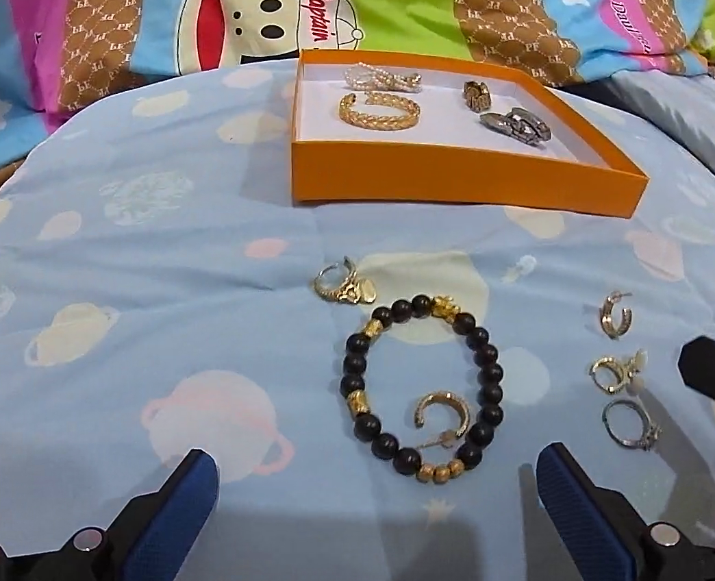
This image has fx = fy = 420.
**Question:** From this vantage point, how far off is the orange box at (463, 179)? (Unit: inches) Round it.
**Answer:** around 8 in

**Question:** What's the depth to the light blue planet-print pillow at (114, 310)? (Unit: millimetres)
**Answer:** around 154 mm

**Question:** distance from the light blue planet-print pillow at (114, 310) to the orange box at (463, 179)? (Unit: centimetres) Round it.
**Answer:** around 17 cm

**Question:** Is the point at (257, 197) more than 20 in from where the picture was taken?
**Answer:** no

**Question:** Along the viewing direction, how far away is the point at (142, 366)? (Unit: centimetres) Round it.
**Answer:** around 14 cm

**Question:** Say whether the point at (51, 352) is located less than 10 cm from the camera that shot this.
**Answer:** no

